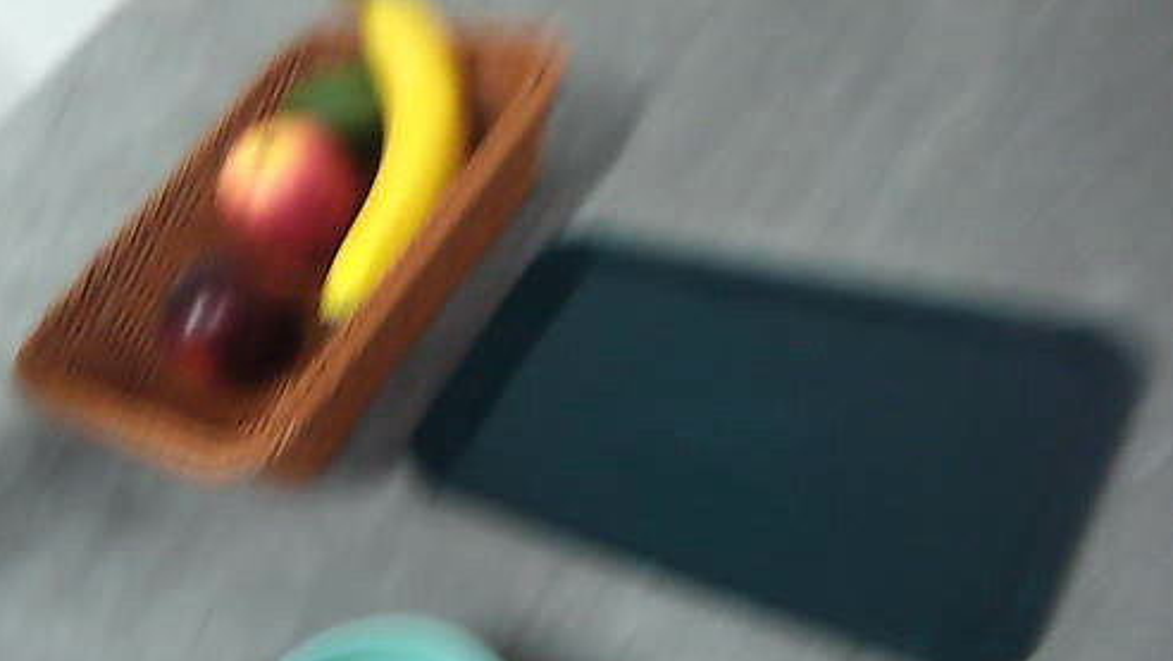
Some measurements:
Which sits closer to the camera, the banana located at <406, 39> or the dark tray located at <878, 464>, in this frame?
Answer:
Looks like the dark tray.
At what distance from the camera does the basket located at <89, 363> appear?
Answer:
I'd estimate 22.3 inches.
